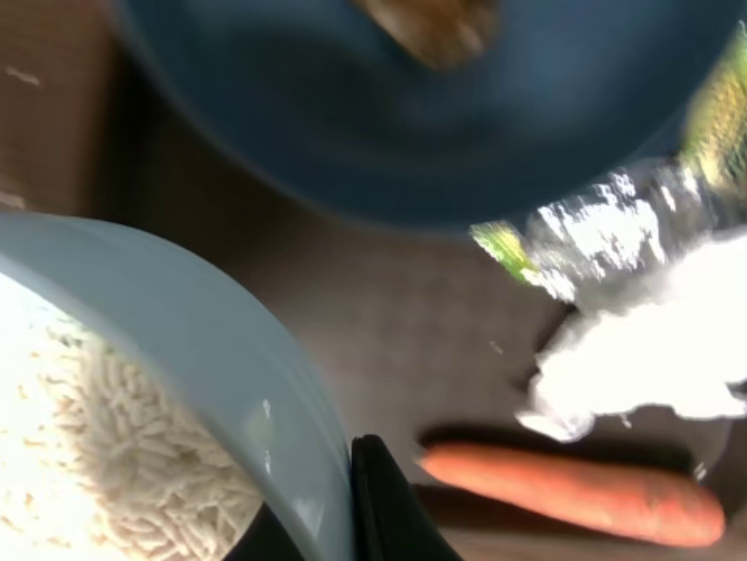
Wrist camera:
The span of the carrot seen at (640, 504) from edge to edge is 2.4 cm.
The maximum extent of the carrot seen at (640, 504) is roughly 13.2 cm.
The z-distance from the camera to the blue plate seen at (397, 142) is 18.6 cm.
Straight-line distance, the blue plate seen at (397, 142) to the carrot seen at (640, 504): 17.6 cm.
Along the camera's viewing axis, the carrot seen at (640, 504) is 20.5 cm out.
